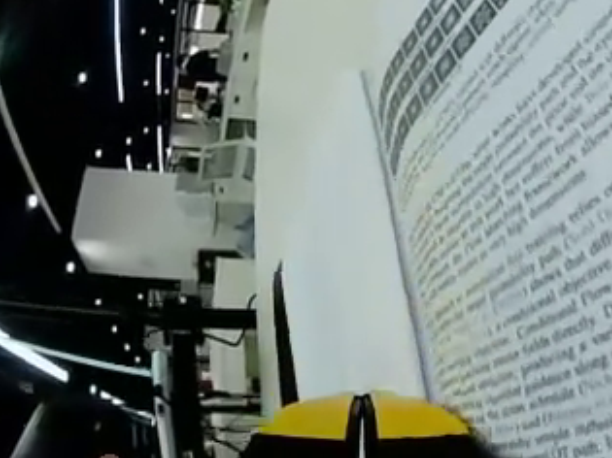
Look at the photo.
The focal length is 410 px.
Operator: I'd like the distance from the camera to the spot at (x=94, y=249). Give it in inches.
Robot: 166.5 in
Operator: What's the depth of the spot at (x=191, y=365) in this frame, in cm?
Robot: 53.9 cm
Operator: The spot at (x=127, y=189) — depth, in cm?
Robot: 444.8 cm
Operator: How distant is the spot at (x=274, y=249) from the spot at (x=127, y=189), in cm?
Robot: 452.8 cm
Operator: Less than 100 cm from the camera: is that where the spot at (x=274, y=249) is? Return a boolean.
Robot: True
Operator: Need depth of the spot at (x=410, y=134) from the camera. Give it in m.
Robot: 0.127 m
